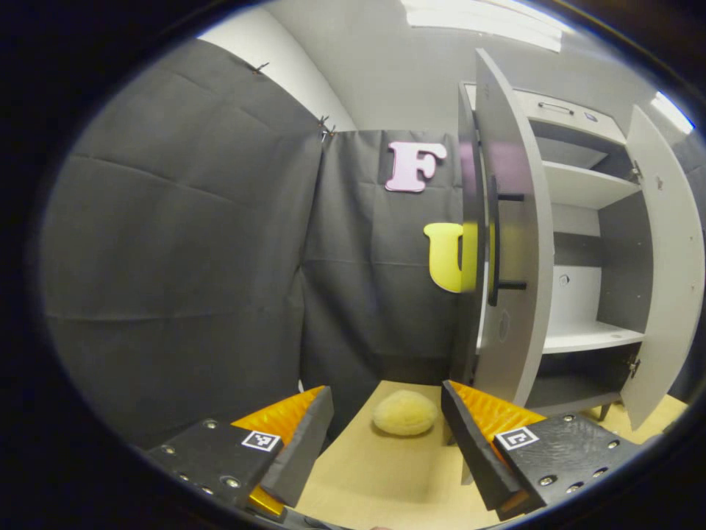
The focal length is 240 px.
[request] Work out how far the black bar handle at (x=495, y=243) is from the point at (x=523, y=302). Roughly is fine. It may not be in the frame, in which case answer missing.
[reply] Measured in 3D, the distance from the black bar handle at (x=495, y=243) to the point at (x=523, y=302) is 0.07 m.
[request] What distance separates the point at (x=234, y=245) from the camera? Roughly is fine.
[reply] The camera sees the point at (x=234, y=245) at a depth of 0.70 m.
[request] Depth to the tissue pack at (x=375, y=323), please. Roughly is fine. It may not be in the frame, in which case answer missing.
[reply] missing
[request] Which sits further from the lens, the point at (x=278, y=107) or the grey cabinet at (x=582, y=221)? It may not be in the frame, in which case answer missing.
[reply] Of the grey cabinet at (x=582, y=221) and the point at (x=278, y=107), the more distant from the viewpoint is the point at (x=278, y=107).
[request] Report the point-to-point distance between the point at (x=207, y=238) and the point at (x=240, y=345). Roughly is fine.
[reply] Going straight from the point at (x=207, y=238) to the point at (x=240, y=345) covers 0.40 m.
